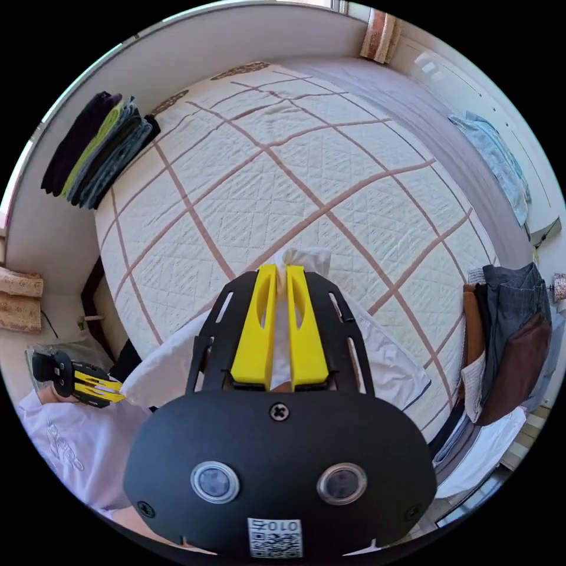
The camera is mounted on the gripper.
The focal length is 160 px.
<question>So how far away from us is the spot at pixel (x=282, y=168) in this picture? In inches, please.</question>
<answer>11.5 in</answer>
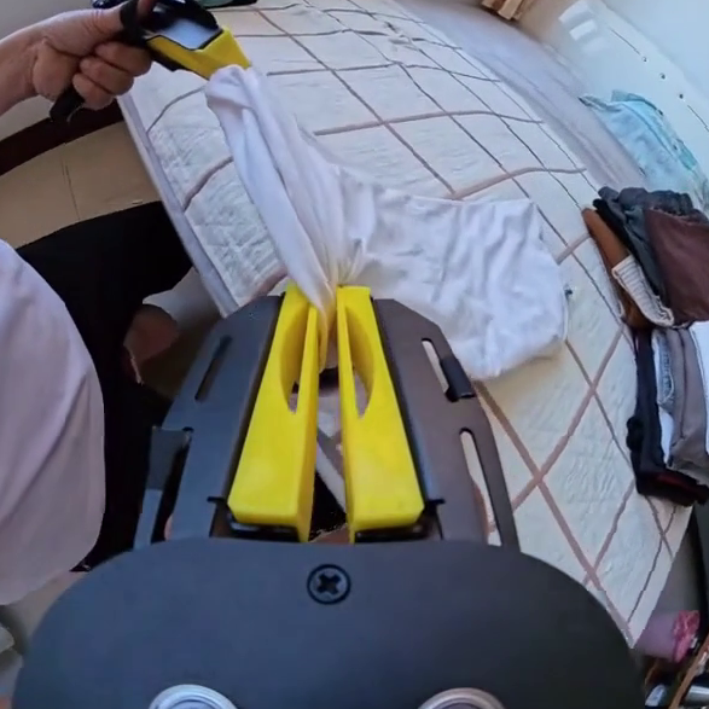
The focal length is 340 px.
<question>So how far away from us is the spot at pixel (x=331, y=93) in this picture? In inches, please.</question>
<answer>20.4 in</answer>
